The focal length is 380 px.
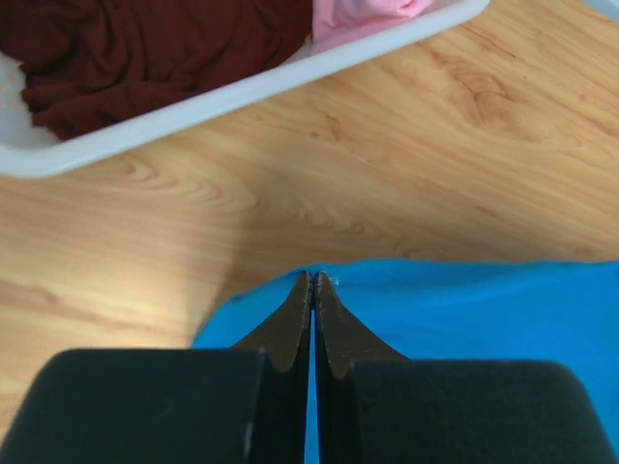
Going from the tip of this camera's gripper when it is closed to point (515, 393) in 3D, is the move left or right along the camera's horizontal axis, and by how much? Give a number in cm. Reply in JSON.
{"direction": "right", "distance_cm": 1.8}

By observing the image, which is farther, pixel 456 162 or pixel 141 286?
pixel 456 162

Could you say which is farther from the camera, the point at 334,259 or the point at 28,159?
the point at 334,259

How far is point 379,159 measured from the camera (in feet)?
1.168

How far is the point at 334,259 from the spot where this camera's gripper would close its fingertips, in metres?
0.199

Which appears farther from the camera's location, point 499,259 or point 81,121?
point 499,259

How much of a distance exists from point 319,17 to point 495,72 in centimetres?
20.3

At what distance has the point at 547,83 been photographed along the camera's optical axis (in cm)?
40.7

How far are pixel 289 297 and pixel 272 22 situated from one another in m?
0.252

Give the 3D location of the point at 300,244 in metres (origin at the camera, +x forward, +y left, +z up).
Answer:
(0.338, 0.014, -0.008)

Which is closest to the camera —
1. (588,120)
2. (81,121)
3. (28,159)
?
(28,159)

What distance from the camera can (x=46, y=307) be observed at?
0.284m

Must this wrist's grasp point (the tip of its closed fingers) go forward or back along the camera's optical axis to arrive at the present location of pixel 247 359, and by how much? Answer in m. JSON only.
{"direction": "back", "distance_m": 0.115}

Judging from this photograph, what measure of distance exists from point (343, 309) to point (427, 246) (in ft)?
0.937

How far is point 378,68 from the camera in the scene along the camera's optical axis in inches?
13.86

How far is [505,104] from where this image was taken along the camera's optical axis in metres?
0.393

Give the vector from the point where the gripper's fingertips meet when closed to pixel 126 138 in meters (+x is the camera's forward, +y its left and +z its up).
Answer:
(0.049, 0.100, 0.071)

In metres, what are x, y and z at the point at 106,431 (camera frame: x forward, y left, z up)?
(0.030, 0.017, -0.016)

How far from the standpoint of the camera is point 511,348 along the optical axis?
30.8 centimetres

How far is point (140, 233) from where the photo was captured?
30.1 centimetres

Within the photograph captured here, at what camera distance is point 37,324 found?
0.928 feet

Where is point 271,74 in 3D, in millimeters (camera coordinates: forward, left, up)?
(219, 26, 93)

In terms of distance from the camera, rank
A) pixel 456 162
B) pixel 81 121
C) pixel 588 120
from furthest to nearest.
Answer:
1. pixel 588 120
2. pixel 456 162
3. pixel 81 121

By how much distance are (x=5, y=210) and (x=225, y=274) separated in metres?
0.167

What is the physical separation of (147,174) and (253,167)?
8.5 cm

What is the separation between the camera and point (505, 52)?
0.390 meters

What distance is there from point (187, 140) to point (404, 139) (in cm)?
19.9
